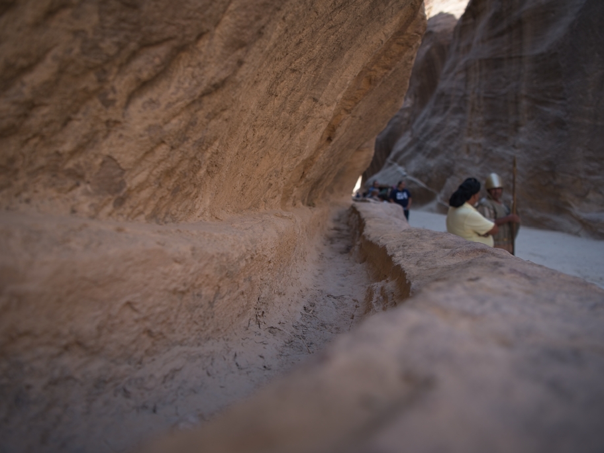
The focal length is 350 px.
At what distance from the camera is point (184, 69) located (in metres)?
1.29

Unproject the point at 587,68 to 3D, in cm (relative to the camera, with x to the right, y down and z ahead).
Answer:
(667, -369, 843)

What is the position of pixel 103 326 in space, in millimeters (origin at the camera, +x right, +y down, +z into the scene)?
(-587, 295, 1031)

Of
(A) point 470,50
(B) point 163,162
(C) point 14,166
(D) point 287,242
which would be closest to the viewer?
(C) point 14,166

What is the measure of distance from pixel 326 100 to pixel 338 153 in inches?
84.5

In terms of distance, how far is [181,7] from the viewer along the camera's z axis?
3.87 ft

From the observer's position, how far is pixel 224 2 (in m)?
1.26

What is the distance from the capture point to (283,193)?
289 centimetres

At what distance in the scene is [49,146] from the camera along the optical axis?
1.11 metres

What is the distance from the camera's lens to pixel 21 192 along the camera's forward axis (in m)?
1.08

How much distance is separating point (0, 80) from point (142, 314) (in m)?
0.80

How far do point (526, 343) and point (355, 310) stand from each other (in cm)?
138

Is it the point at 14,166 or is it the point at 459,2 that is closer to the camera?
the point at 14,166

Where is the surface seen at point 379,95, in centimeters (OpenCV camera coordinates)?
(96, -164, 443)

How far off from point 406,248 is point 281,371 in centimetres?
114

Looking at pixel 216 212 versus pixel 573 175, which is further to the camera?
pixel 573 175

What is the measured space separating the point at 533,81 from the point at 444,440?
457 inches

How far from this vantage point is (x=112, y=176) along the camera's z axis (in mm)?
1225

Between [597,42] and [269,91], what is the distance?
32.7 ft

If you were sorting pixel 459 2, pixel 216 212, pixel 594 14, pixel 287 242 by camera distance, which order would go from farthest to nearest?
pixel 459 2 > pixel 594 14 > pixel 287 242 > pixel 216 212

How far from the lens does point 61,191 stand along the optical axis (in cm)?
114

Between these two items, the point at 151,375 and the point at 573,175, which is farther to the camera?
the point at 573,175

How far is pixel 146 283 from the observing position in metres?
1.11
